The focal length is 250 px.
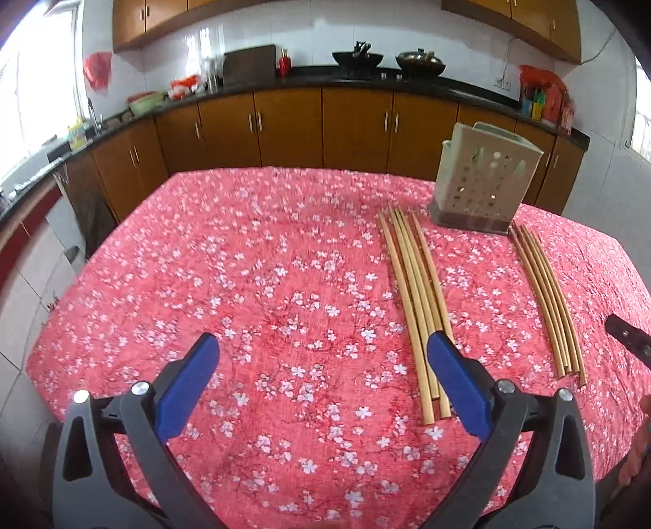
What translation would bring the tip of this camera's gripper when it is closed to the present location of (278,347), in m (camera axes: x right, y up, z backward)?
(-0.037, -0.031, -0.062)

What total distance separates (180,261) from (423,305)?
272 mm

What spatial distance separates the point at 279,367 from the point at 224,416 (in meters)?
0.059

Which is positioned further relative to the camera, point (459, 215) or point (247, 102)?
point (247, 102)

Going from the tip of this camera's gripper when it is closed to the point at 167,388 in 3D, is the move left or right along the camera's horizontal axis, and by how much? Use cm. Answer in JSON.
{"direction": "left", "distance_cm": 5.3}

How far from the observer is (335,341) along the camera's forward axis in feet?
0.645

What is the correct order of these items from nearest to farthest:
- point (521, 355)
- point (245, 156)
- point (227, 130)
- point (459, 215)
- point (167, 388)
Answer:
point (167, 388) < point (521, 355) < point (459, 215) < point (227, 130) < point (245, 156)

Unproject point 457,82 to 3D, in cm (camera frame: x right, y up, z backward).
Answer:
(99.1, 136.1, -128.1)

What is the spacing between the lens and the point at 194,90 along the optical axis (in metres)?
1.412

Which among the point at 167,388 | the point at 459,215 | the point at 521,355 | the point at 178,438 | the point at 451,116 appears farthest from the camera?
the point at 451,116

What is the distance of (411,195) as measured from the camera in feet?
1.206

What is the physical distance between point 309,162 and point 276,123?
0.312 metres

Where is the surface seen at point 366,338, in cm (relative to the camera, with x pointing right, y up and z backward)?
(3.5, -6.0, -19.8)

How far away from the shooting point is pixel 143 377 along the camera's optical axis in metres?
0.160

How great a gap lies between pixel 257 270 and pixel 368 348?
0.137m

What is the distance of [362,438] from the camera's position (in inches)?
5.51

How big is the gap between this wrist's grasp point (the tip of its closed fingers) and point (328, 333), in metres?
0.075

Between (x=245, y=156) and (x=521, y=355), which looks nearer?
(x=521, y=355)

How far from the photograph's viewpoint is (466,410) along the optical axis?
68mm

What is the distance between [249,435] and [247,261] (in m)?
0.177

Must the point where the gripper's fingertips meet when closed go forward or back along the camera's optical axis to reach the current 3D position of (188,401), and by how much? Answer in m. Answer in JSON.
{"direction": "back", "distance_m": 0.056}

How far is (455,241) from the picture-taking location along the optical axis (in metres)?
0.289

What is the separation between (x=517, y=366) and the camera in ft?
0.540

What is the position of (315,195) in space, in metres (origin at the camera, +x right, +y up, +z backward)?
(-0.013, 0.104, -0.364)

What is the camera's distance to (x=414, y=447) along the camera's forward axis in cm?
13.1

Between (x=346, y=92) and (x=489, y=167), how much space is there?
1.152 meters

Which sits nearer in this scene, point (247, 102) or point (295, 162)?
point (247, 102)
